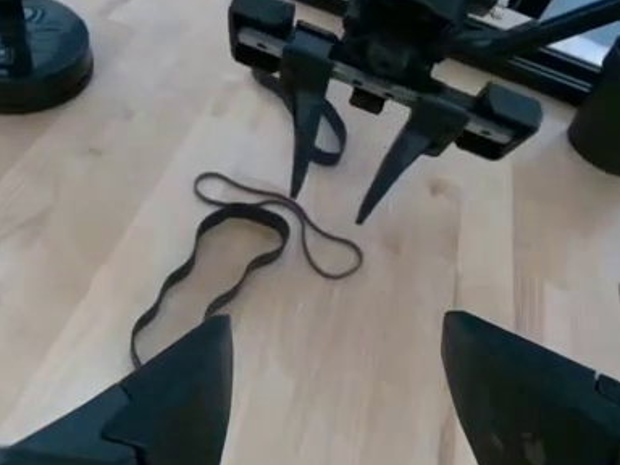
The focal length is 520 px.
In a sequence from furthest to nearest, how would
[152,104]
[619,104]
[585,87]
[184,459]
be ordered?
1. [585,87]
2. [619,104]
3. [152,104]
4. [184,459]

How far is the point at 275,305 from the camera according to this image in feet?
1.134

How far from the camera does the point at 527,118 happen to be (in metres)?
0.286

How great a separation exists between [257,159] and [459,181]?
0.597 ft

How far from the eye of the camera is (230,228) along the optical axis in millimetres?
375

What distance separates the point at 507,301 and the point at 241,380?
0.214 metres

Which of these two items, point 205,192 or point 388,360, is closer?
point 388,360

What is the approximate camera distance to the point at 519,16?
0.683 m

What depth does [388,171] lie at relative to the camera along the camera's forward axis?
295mm

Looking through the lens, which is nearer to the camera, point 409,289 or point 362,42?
point 362,42

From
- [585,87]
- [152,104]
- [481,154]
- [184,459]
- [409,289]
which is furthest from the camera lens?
[585,87]

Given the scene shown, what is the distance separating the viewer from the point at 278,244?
37.8 centimetres

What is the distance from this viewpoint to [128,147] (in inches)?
15.59

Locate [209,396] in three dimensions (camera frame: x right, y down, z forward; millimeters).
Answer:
(-16, 26, 83)

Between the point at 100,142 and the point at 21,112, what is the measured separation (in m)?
0.064

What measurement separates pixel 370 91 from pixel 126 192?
0.185 meters

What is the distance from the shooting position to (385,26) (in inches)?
11.41

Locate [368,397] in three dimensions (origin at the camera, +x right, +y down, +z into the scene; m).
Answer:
(0.036, 0.102, 0.324)

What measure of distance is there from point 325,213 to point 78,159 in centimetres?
18.9

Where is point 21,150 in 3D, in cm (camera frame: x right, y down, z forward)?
(-20.9, -5.9, 36.9)

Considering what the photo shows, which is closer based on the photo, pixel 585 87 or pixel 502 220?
pixel 502 220

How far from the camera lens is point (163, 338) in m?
0.312

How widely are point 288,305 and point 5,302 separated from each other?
0.173 meters
